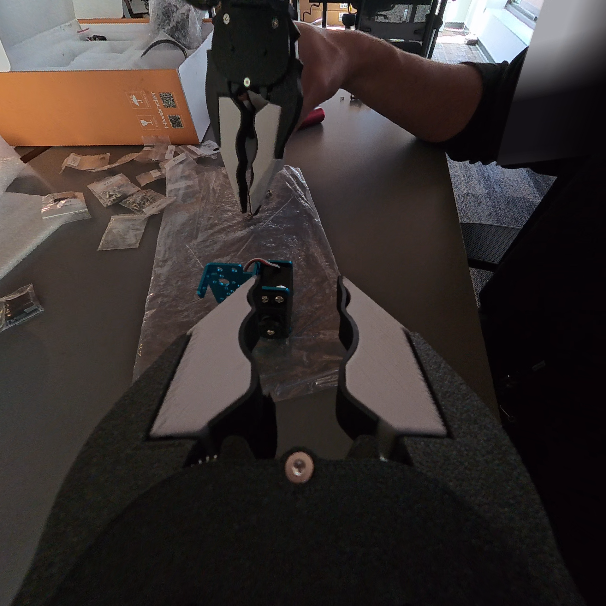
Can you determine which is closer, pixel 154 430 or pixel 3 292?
pixel 154 430

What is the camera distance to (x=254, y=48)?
0.684 feet

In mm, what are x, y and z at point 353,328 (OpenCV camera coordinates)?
(19, 10, 97)

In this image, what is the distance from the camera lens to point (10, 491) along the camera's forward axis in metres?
0.148

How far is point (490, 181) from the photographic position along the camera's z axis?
5.556ft

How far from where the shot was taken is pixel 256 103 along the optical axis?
246mm

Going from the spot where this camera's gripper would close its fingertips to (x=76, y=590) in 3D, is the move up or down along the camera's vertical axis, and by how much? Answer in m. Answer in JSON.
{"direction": "down", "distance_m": 0.057}

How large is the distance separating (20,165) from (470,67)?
0.594m

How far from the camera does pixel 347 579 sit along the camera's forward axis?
0.127 ft

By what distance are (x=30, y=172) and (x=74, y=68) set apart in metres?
0.183

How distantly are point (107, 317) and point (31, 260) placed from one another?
0.121m

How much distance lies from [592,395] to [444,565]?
213mm

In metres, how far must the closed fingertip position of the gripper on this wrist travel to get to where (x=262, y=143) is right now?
0.167

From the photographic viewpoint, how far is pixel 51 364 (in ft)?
0.630

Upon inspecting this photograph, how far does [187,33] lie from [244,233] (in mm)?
447

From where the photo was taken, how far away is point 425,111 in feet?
1.085

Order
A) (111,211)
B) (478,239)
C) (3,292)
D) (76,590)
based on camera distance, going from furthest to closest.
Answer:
(478,239), (111,211), (3,292), (76,590)

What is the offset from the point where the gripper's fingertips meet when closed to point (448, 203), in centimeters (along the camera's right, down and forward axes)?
(17.5, -10.5, 15.3)

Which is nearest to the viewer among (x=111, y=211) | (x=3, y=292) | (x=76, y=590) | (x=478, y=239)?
(x=76, y=590)

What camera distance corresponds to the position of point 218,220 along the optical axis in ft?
0.935

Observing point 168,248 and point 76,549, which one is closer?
point 76,549

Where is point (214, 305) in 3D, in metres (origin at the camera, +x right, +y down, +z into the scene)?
(-0.077, 0.002, 0.221)

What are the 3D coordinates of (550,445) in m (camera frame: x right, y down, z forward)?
(0.176, 0.101, 0.181)

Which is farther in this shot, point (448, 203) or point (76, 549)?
point (448, 203)

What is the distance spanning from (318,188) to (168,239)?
18.8 cm

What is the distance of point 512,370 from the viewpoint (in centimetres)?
22.4

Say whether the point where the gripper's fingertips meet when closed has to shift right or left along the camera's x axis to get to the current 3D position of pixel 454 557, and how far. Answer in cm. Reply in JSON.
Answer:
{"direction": "right", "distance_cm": 2.4}
